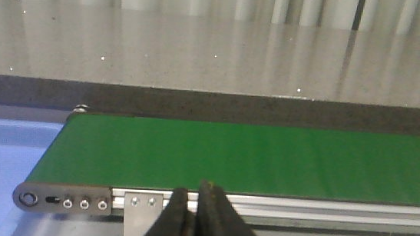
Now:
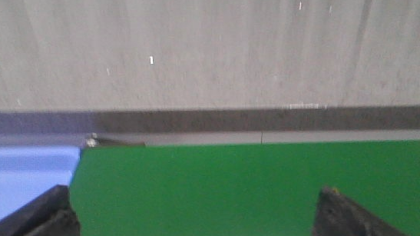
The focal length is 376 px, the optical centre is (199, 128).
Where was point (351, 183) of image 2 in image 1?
[338, 159]
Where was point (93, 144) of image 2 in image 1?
[81, 111]
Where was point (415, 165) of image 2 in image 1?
[398, 152]
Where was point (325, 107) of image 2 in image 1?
[313, 100]
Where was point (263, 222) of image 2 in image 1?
[252, 180]
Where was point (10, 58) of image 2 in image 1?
[5, 41]
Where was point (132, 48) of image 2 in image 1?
[127, 46]
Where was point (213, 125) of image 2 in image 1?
[204, 110]
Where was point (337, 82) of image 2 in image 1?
[323, 86]
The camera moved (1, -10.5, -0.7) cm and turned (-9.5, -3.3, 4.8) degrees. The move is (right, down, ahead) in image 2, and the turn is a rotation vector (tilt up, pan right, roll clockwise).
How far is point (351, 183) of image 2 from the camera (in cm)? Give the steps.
Same point in image 1: (338, 159)
Lens distortion: small
Without the rotation = (338, 159) rotated by (9.5, 3.3, -4.8) degrees = (363, 84)
Parallax in y = 84 - 183 = -99 px
Pixels from centre = 84 - 128 = -44 px
Depth = (focal length * move down - pixels from centre * move ahead) / parallax = (376 * (-10.5) - (-44) * (-0.7)) / (-99) = (-3948 - 30.8) / (-99) = -3978.8 / (-99) = 40.2 cm
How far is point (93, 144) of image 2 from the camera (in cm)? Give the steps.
Same point in image 1: (81, 111)
Lens distortion: small
Without the rotation = (81, 111) rotated by (9.5, 3.3, -4.8) degrees = (99, 58)
Parallax in y = 58 - 144 = -86 px
Pixels from centre = 58 - 128 = -70 px
Depth = (focal length * move down - pixels from centre * move ahead) / parallax = (376 * (-10.5) - (-70) * (-0.7)) / (-86) = (-3948 - 49) / (-86) = -3997 / (-86) = 46.5 cm
